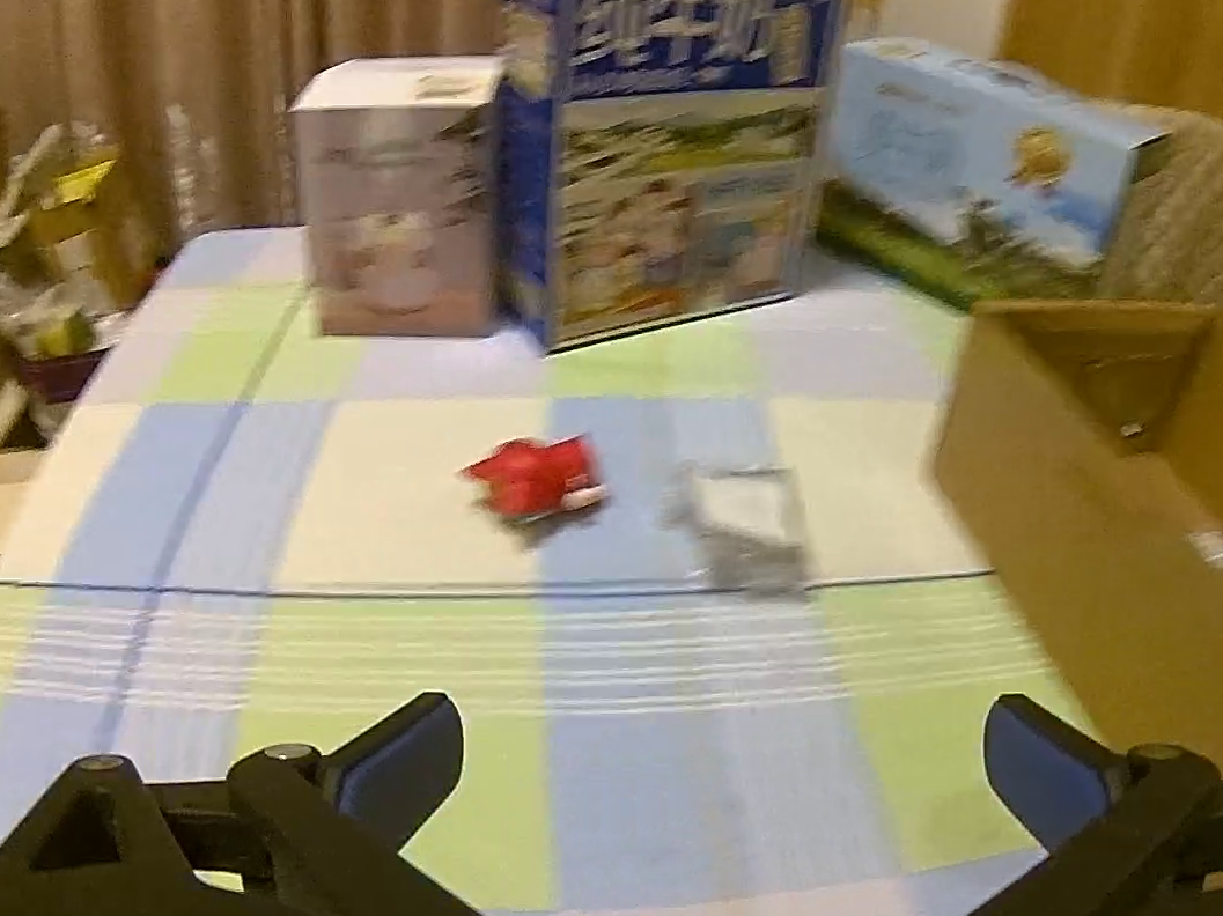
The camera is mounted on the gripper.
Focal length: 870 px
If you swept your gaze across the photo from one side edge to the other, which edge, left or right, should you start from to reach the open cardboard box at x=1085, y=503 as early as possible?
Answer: right
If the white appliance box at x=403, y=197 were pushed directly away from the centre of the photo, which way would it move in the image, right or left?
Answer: left
